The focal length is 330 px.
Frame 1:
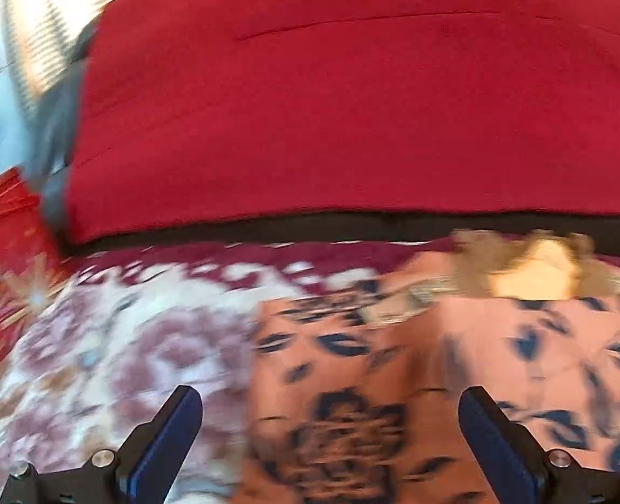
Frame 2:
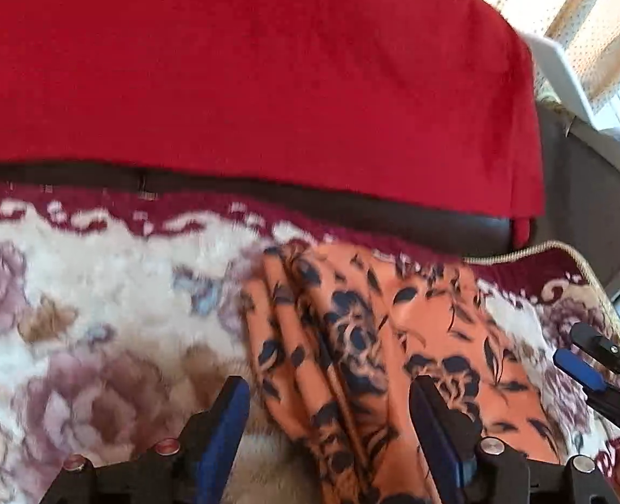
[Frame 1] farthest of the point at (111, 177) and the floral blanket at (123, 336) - The point at (111, 177).
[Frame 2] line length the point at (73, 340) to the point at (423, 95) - 55 centimeters.
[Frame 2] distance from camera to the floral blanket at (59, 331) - 19 centimeters.
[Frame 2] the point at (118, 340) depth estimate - 21 centimeters.
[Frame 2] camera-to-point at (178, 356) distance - 21 centimeters.
